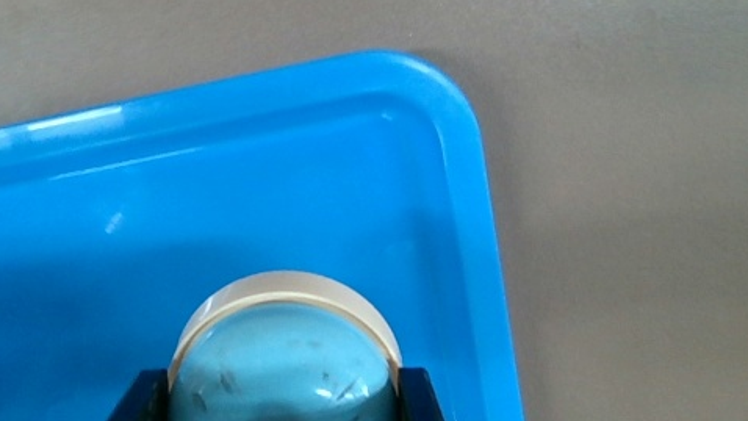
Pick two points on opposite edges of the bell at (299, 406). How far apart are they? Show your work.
True span ~ 5.2 cm
Edges: (169, 406), (396, 406)
Span in pixels = 396 - 169 = 227 px
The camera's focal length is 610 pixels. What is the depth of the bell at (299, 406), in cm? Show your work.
Depth = focal length * true span / span in pixels = 610 * 5.2 / 227 = 14.0 cm
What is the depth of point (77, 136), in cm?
21.6
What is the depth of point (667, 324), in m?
0.252
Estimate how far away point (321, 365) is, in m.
0.132
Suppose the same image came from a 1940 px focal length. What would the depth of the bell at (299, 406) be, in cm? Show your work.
Depth = focal length * true span / span in pixels = 1940 * 5.2 / 227 = 44.4 cm
